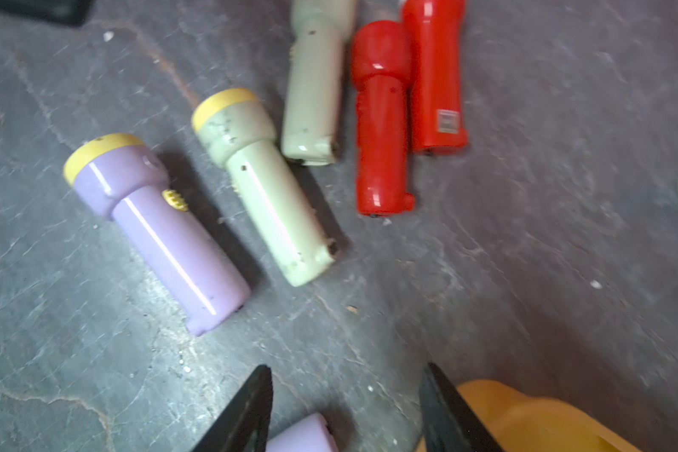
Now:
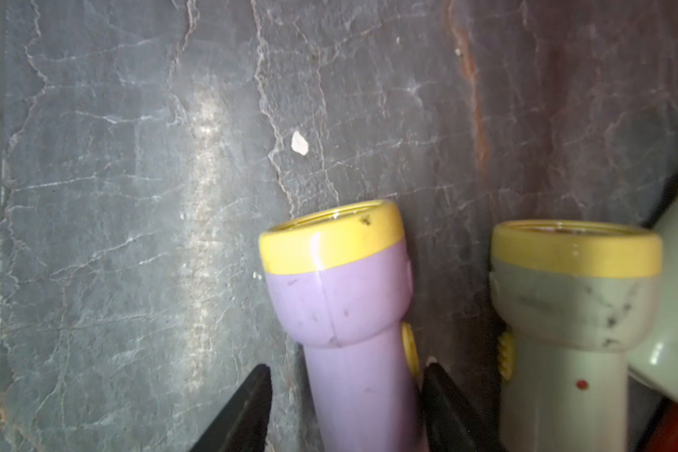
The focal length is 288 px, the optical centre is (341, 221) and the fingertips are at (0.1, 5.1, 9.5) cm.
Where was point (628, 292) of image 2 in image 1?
[224, 114]
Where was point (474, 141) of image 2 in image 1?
[187, 98]
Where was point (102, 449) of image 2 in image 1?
[45, 371]
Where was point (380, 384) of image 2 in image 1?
[150, 212]
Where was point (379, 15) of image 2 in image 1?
[105, 65]
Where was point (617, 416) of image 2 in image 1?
[260, 173]
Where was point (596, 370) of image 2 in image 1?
[244, 157]
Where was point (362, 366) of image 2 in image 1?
[136, 205]
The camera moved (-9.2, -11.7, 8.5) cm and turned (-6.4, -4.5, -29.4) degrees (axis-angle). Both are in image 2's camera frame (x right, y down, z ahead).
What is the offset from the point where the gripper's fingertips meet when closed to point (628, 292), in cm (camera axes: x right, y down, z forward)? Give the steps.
Same point in image 1: (224, 114)
Lens distortion: small
Without the rotation = (224, 114) rotated by (6.4, 4.5, 29.4) degrees = (320, 39)
Parallax in x = 320 - 628 = -308 px
Pixels from centre = 320 - 341 = -21 px
Depth = (focal length · move right - pixels from centre · move ahead) / parallax = (288 · (-9.2) - (-21) · 8.5) / (-308) = (-2649.6 - (-178.5)) / (-308) = -2471.1 / (-308) = 8.0 cm
Right of the camera = (x - centre x) · depth / focal length = (628 - 341) · 8.0 / 288 = 8.0 cm
Down from the camera = (y - centre y) · depth / focal length = (292 - 221) · 8.0 / 288 = 2.0 cm
From the fingertips = (right, down, depth) - fingertips = (8.0, 2.0, 8.0) - (0.1, 5.1, 9.5) = (7.9, -3.1, -1.5) cm
Would closing now pinch that exact spot? no
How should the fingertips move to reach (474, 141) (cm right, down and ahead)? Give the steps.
Same point in image 1: (187, 98)
Lens distortion: small
Without the rotation = (187, 98) rotated by (6.4, 4.5, 29.4) degrees = (295, 5)
Parallax in x = 295 - 474 = -179 px
Pixels from centre = 295 - 341 = -46 px
Depth = (focal length · move right - pixels from centre · move ahead) / parallax = (288 · (-9.2) - (-46) · 8.5) / (-179) = (-2649.6 - (-391)) / (-179) = -2258.6 / (-179) = 12.6 cm
Right of the camera ≈ 5.8 cm
Down from the camera ≈ -3.3 cm
From the fingertips = (right, down, depth) - fingertips = (5.8, -3.3, 12.6) - (0.1, 5.1, 9.5) = (5.7, -8.4, 3.1) cm
Would closing now pinch that exact spot? no
